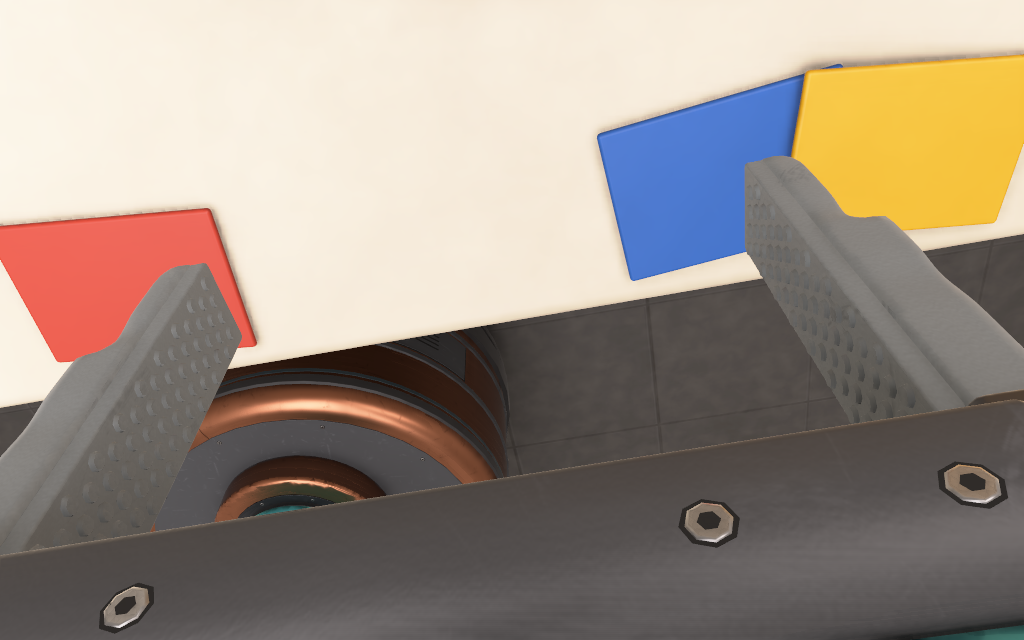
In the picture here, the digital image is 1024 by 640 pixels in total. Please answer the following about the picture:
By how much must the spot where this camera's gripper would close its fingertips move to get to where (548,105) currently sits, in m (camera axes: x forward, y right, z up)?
(0.242, 0.027, 0.103)

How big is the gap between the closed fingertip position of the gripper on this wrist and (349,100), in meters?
0.271

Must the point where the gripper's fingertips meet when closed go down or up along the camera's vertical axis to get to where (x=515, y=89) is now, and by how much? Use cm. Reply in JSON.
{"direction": "up", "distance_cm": 11.0}

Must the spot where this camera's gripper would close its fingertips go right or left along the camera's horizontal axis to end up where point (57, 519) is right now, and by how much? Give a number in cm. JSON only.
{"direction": "left", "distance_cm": 5.4}

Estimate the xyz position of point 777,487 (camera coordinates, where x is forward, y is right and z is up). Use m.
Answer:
(0.061, 0.022, -0.014)

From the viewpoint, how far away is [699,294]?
4.692ft

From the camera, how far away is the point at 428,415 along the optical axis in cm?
104.3

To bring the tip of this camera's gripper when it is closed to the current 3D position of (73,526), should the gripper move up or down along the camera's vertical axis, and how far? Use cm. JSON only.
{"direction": "down", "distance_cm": 4.2}

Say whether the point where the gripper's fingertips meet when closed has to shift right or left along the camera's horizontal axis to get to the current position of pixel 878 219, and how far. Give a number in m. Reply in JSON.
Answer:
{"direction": "right", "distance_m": 0.065}

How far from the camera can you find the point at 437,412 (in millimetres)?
1055

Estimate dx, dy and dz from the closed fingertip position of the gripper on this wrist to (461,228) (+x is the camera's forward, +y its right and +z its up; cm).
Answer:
(28.3, -2.3, 4.1)

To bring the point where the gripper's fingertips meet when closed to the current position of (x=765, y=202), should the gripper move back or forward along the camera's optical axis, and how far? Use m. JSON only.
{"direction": "back", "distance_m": 0.020}

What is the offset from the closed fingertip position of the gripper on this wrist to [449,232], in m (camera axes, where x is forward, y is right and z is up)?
(0.284, -0.030, 0.039)

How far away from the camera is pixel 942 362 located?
0.282 feet

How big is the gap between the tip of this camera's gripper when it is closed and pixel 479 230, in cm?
28.7

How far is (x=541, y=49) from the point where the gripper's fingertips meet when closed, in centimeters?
26.0

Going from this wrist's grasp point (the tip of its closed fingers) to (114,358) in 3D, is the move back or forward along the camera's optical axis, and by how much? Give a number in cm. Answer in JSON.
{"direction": "back", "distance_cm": 2.9}

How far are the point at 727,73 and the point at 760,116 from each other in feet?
0.100

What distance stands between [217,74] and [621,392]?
1.284m
